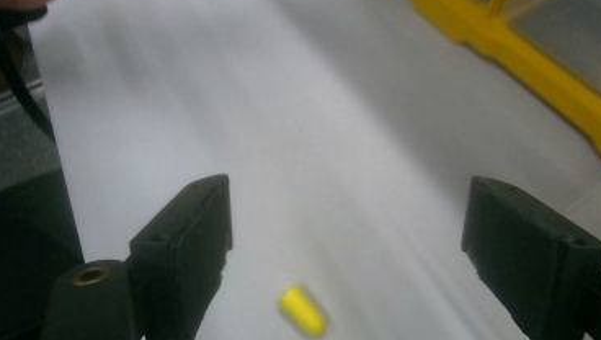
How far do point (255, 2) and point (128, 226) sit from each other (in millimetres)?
203

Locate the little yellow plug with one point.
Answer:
(302, 311)

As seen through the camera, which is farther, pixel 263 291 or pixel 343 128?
pixel 343 128

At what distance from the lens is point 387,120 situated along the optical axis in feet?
0.747

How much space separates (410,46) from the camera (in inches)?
10.13

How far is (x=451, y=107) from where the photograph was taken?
0.228 metres

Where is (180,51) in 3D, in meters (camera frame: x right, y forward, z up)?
(-0.091, 0.273, 0.090)

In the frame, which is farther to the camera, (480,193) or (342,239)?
(342,239)

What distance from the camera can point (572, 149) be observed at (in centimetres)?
20.6

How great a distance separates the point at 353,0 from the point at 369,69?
0.077m

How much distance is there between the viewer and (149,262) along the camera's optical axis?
0.067m

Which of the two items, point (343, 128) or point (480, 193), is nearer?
point (480, 193)

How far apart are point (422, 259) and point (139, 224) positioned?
157 millimetres

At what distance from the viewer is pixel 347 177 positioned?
210 millimetres

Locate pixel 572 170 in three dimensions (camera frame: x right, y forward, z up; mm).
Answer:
(159, 200, 0)

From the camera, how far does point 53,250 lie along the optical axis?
0.819 feet

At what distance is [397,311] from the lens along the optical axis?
17.2 cm

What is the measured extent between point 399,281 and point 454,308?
0.029 metres
